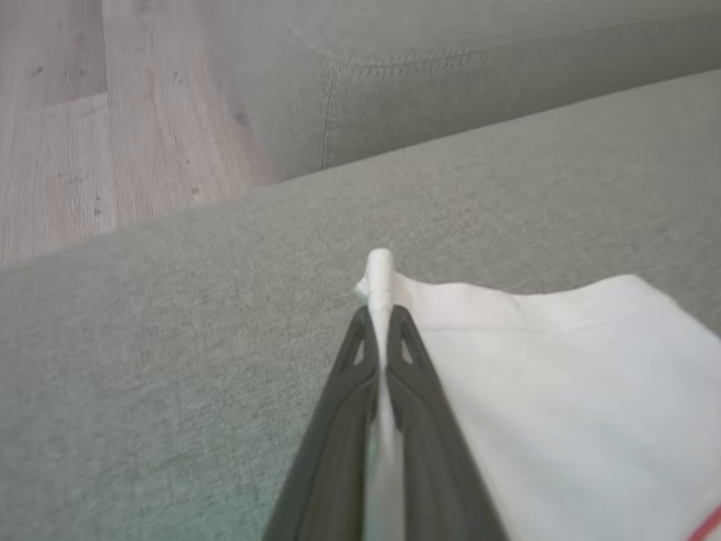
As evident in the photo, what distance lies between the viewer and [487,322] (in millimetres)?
127

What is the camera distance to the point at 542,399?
0.109 metres

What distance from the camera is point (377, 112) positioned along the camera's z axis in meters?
0.298

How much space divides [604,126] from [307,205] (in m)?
0.172

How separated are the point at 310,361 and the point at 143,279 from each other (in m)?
0.081

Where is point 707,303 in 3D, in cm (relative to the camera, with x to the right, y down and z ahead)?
(13.2, 1.2, 12.7)

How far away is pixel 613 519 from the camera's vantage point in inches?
3.47

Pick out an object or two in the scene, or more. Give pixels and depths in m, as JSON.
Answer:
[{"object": "wooden floor", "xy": [13, 113], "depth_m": 0.758}]

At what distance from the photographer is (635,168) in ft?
0.571

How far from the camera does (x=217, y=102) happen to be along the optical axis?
0.768 meters

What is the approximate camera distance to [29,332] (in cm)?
13.9

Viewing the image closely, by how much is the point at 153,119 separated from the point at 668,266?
857 mm

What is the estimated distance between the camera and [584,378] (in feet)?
0.368

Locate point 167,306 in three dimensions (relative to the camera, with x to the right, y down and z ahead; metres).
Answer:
(-0.072, 0.014, 0.141)

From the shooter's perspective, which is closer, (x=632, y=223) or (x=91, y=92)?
(x=632, y=223)

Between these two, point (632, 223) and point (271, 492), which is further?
point (632, 223)

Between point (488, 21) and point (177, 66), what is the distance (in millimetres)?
770

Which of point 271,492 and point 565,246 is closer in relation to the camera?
point 271,492
